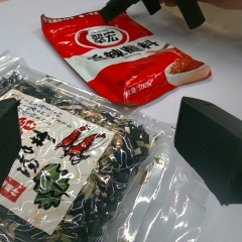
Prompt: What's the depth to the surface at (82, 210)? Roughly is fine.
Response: About 148 millimeters.

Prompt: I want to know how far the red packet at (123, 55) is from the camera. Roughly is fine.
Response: About 290 millimeters.

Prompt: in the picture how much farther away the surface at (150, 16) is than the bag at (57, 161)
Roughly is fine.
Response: About 230 millimeters.

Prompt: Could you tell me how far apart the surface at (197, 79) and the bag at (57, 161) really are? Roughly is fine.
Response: About 199 millimeters.

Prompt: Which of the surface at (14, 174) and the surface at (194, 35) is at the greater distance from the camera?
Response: The surface at (194, 35).

